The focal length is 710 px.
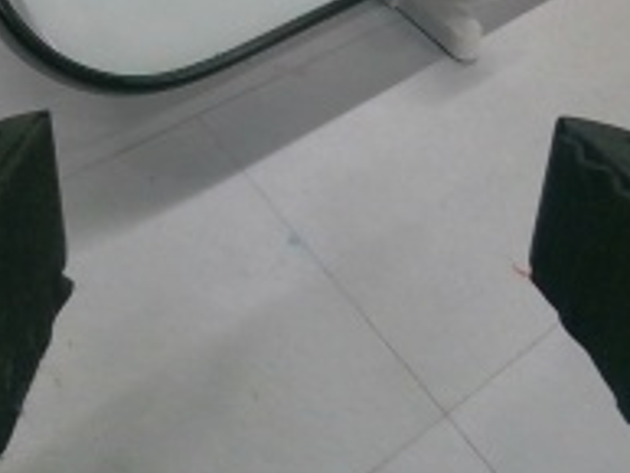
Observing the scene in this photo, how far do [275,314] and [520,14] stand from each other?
0.127 metres

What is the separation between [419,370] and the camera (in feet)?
0.497

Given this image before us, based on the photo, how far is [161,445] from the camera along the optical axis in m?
0.134

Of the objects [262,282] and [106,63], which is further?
[262,282]

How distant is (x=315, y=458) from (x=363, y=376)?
20 millimetres

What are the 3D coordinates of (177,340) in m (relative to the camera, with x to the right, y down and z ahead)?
(-0.029, 0.022, 0.145)

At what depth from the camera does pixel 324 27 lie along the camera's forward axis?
201mm

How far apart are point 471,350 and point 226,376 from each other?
5.3cm

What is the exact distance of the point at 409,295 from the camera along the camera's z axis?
0.527 ft

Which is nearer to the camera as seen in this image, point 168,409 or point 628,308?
point 628,308

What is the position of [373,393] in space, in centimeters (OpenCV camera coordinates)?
(1.2, 3.2, 14.7)

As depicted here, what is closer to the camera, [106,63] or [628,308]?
[628,308]

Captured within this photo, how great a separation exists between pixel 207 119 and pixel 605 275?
11.0 centimetres

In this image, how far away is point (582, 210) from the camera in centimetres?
10.0

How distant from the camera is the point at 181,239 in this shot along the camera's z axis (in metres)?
0.158

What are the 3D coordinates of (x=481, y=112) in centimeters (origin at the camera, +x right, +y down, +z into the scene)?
(4.4, -3.3, 19.4)

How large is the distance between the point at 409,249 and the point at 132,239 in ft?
0.208

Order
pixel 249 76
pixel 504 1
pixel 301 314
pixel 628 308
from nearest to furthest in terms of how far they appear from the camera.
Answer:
pixel 628 308
pixel 301 314
pixel 249 76
pixel 504 1

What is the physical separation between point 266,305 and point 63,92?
0.250 ft

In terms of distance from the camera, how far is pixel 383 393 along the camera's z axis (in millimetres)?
147

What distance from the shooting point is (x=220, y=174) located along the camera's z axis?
0.553ft

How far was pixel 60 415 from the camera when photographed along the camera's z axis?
0.437 feet

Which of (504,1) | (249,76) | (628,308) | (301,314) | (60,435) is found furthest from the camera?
(504,1)
